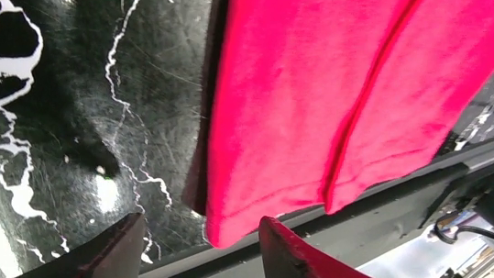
forward reach from the fingertips to the cloth near [356, 58]: 66 millimetres
left/right shift for the cloth near [356, 58]: right by 70 millimetres
